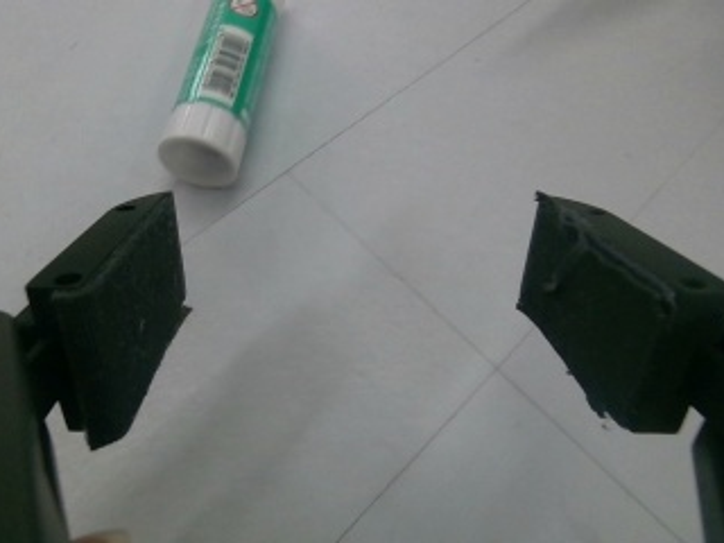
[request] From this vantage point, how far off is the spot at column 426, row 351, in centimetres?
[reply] 14.4 cm
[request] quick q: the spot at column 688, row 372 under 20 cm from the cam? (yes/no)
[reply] Yes
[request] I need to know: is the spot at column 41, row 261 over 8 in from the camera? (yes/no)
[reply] No
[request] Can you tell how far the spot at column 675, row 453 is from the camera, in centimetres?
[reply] 14.1 cm
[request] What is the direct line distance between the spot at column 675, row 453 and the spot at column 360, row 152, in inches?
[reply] 5.1 in
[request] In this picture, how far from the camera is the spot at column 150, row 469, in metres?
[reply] 0.120 m
